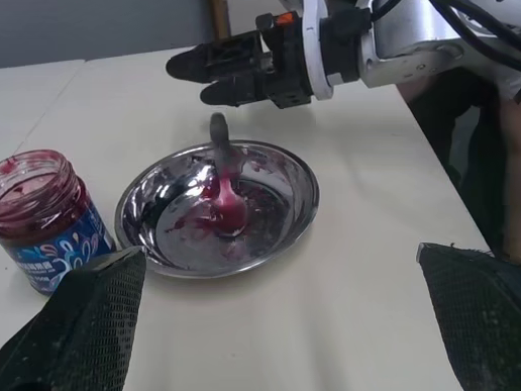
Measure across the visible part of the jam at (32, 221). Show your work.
Actual size ≈ 5.3 cm
Edges: (1, 243), (85, 187)
Size in the image = √((85 - 1)² + (243 - 187)²) = 101 px
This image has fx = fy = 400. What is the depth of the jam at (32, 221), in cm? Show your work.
Distance = focal length × actual size / size in the image = 400 × 5.3 / 101 = 21.0 cm
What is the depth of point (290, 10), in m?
0.308
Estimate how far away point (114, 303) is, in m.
0.079
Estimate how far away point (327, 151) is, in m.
0.335
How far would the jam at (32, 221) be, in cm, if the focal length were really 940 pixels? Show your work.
Distance = focal length × actual size / size in the image = 940 × 5.3 / 101 = 49.3 cm
